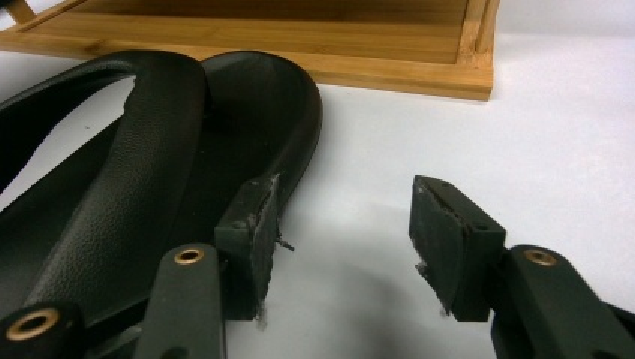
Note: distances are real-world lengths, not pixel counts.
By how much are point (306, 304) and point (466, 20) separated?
0.219 m

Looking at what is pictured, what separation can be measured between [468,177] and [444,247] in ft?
0.265

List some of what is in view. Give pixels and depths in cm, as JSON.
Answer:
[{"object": "slipper", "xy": [247, 112], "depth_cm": 17.2}]

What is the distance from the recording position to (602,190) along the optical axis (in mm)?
134

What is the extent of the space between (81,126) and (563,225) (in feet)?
0.894

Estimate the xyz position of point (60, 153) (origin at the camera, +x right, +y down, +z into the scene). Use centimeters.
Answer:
(-15.6, -1.6, 19.7)

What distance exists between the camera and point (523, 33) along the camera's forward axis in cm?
22.4

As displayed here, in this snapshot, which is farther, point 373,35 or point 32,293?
point 373,35

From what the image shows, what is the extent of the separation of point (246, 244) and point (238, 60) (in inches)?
6.35

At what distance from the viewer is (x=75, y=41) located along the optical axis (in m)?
0.294

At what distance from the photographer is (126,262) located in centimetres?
8.7

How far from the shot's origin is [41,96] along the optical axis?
0.416 feet

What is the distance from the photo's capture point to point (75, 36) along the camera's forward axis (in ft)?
1.030

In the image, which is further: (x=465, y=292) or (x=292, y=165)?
(x=292, y=165)

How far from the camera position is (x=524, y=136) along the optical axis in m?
0.159

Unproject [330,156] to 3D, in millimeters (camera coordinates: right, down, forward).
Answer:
(7, -12, 167)

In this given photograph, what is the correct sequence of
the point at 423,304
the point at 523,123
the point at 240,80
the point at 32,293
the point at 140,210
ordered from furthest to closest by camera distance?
the point at 240,80 > the point at 523,123 > the point at 423,304 > the point at 140,210 > the point at 32,293

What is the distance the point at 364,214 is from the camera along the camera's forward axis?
0.141 m
